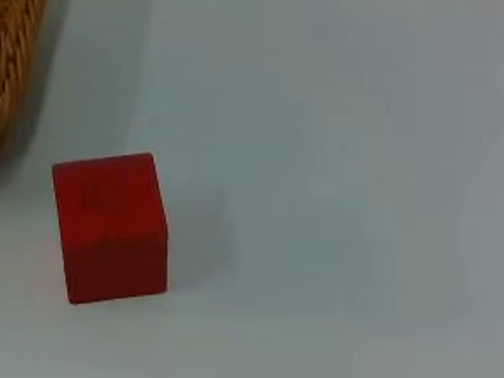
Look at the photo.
At full length, the solid red cube measures close to 6.6 cm.
A grasp on the solid red cube requires a jaw opening of about 4.7 cm.
The range from the camera to the solid red cube is 47.4 cm.
